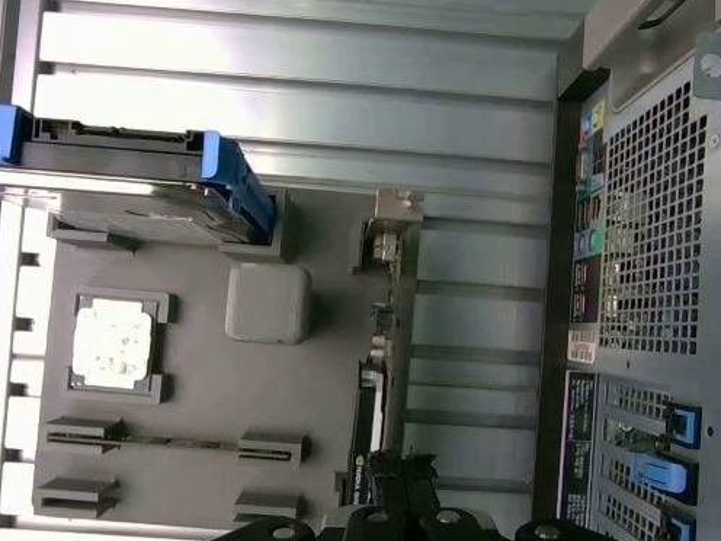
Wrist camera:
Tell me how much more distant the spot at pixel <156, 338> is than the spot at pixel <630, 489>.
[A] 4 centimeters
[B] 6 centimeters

B

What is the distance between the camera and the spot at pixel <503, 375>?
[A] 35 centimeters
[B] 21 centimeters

A

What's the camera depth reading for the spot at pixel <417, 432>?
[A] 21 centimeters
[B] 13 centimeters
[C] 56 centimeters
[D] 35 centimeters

D

